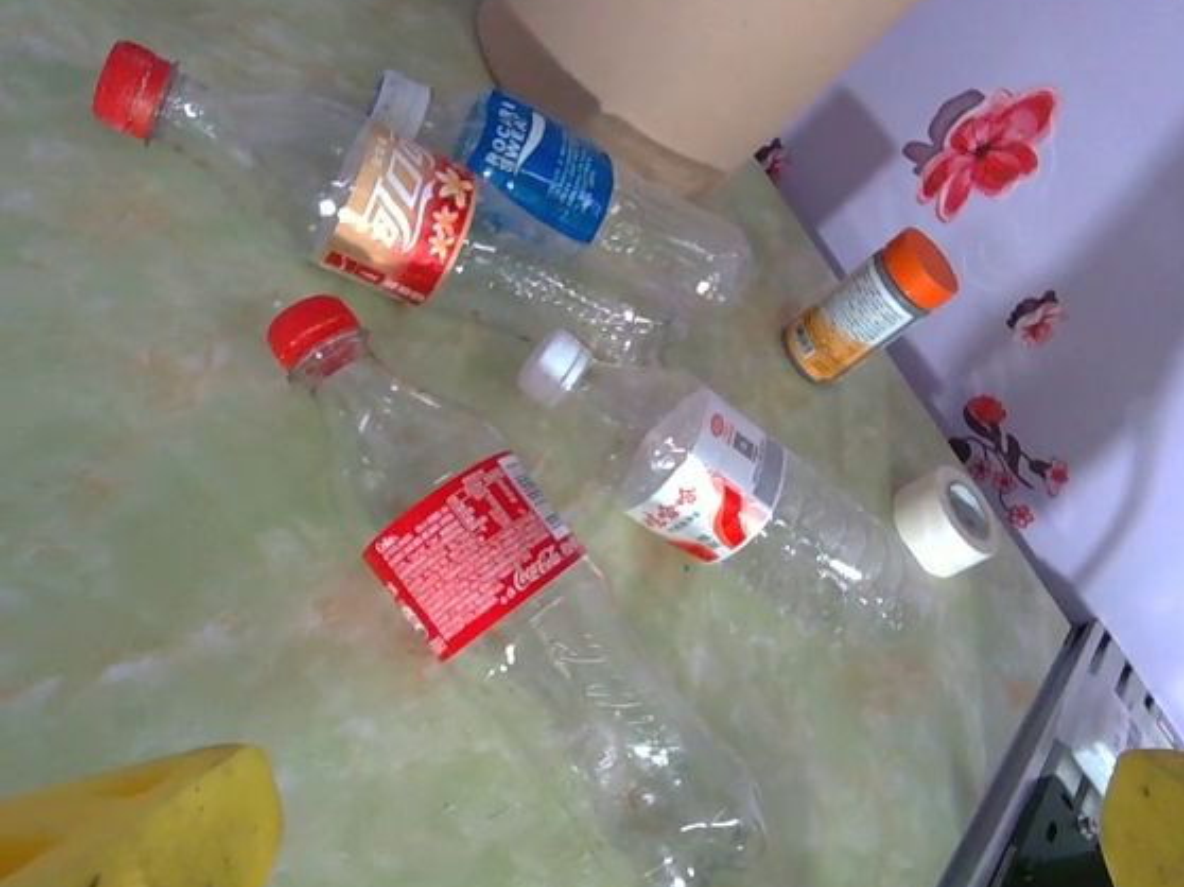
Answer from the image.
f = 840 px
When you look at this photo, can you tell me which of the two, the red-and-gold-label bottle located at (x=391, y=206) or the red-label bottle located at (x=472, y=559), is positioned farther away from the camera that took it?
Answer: red-and-gold-label bottle
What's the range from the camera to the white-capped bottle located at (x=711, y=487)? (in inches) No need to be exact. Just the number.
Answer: 14
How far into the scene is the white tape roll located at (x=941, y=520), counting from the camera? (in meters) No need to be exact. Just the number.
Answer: 0.53
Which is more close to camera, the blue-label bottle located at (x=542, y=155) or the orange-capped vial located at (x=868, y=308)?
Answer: blue-label bottle
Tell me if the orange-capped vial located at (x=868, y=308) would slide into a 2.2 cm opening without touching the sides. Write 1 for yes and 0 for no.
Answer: 0
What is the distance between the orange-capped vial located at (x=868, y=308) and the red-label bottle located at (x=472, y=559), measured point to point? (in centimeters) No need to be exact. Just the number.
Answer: 34
